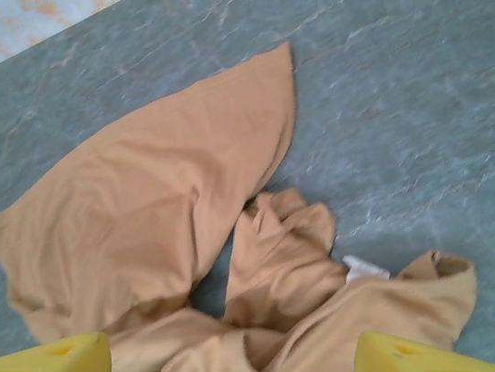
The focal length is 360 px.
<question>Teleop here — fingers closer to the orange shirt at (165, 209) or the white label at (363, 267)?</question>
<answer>white label</answer>
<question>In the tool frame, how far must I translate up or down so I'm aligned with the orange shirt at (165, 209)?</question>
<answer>7.4 cm down</answer>
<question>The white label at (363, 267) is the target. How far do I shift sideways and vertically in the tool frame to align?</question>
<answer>9.0 cm right, then 6.5 cm down</answer>
